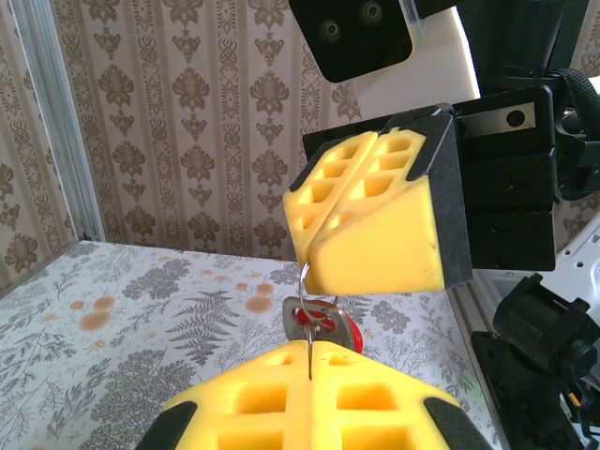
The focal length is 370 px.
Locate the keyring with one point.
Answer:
(302, 282)

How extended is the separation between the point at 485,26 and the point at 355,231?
153mm

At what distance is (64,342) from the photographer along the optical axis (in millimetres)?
489

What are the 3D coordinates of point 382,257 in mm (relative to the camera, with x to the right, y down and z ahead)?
(22, 9, 100)

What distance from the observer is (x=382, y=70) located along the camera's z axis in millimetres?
155

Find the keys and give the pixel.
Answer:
[322,322]

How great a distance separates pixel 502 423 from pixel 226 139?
0.590m

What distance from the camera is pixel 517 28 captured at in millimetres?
176

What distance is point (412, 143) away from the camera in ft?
0.385

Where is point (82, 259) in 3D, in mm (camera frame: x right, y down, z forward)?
(-411, 62, 673)

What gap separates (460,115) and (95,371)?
0.496 meters

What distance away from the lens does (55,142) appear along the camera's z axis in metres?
0.688

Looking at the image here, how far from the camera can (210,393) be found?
0.219 ft

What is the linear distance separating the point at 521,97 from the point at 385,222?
81mm

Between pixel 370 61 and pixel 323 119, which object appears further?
pixel 323 119

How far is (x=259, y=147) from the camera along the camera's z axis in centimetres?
67.0

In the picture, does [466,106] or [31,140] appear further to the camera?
[31,140]

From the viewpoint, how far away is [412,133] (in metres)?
0.124

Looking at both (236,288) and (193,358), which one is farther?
(236,288)
